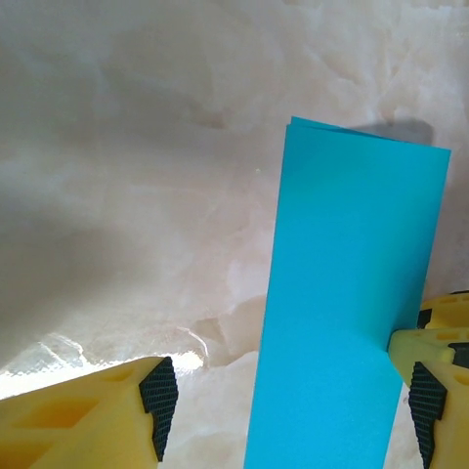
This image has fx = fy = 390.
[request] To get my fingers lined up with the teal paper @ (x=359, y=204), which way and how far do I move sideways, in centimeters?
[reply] That's 2.8cm to the right.
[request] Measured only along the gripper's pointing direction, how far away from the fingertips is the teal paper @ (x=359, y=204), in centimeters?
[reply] Estimated 8.8cm.
